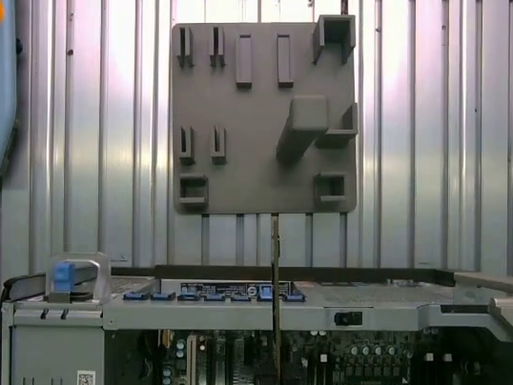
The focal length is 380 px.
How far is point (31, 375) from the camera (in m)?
0.265
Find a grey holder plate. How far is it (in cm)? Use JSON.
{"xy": [252, 154], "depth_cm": 42.8}
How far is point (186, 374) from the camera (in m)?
0.407
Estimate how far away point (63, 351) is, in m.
0.265
